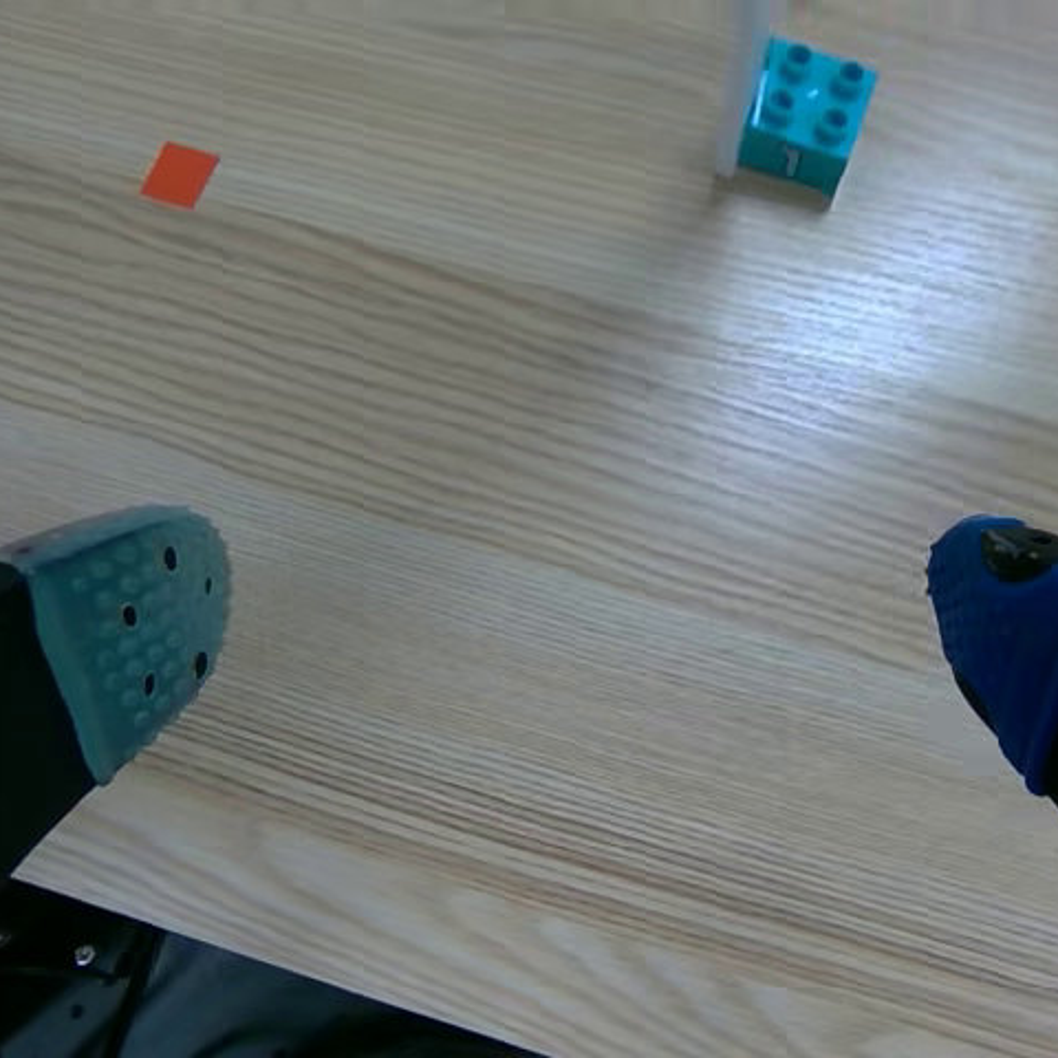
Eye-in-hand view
The cyan block is approximately 3 cm in width.
